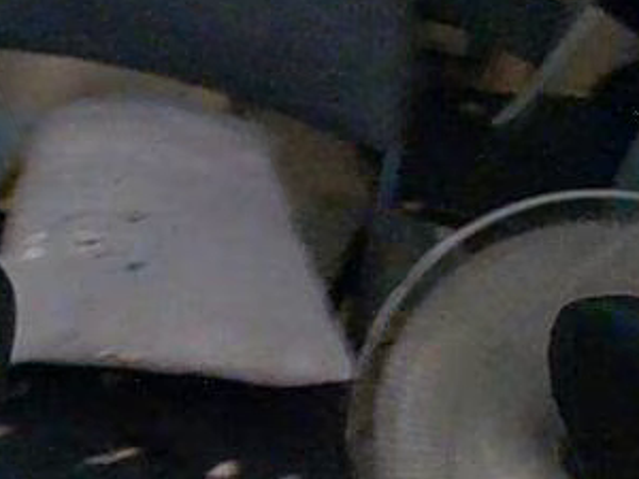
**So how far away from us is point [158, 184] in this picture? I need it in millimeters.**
I'd say 706 mm.

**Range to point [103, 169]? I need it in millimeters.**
The camera is 699 mm from point [103, 169].

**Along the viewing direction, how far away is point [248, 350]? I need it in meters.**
It's about 0.631 m away.

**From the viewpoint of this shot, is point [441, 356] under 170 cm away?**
Yep.

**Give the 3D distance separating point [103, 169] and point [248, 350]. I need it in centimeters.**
The distance is about 19.8 cm.

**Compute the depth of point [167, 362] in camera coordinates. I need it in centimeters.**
Approximately 61.6 cm.

